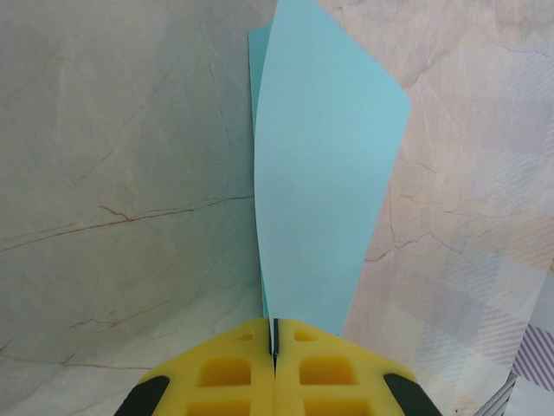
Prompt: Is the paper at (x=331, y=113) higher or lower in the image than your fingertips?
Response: higher

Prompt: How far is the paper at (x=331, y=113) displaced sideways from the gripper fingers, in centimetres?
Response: 2.0 cm to the right

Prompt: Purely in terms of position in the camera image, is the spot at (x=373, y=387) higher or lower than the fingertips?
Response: lower

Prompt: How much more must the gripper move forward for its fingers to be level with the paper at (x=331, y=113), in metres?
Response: 0.054 m

